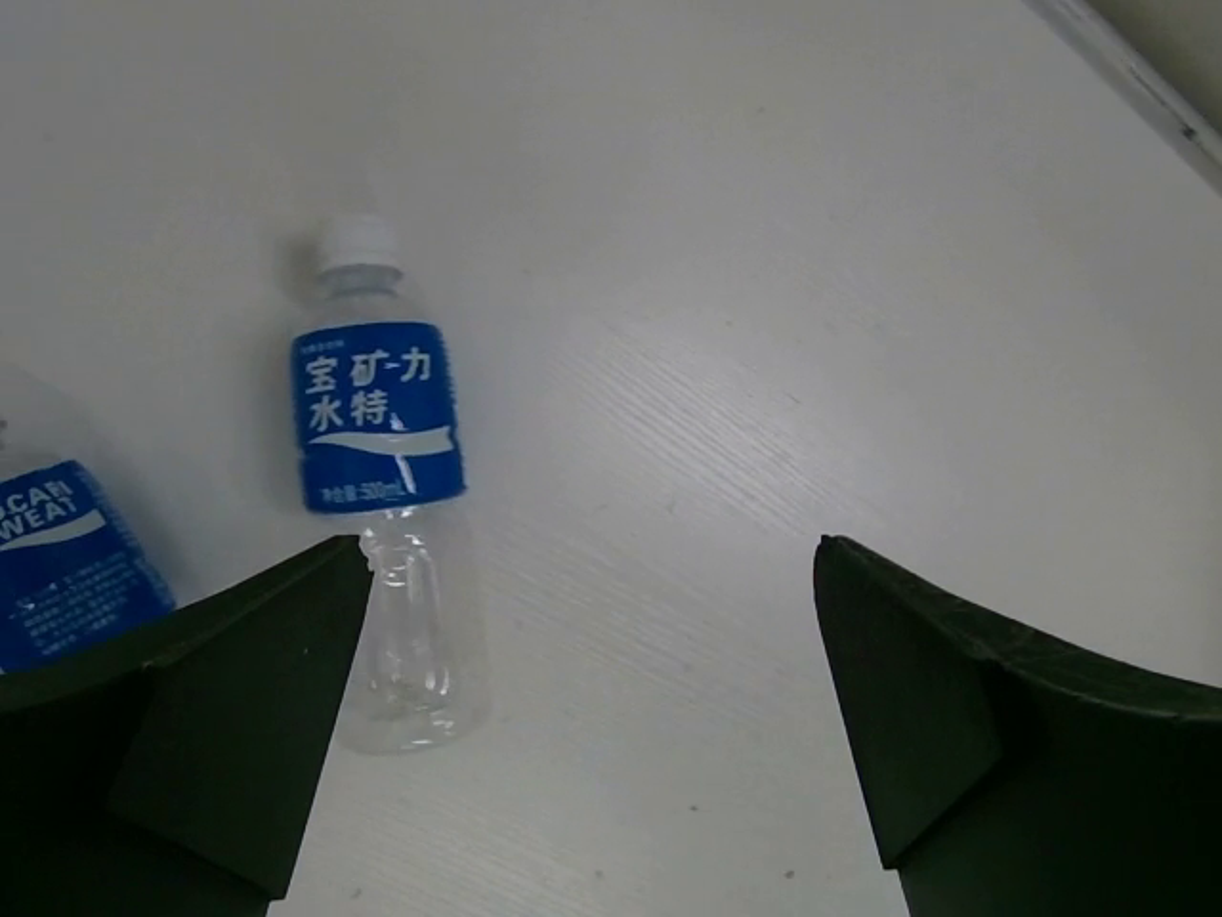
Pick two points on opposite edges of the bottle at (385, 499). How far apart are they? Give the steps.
Actual size ≈ 23.1 cm
Edge pixels: (350, 215), (416, 748)
Apparent size = sqrt((416 - 350)^2 + (748 - 215)^2) = 537 px
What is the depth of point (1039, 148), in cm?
42.3
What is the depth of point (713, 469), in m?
0.373
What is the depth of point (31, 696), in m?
0.073
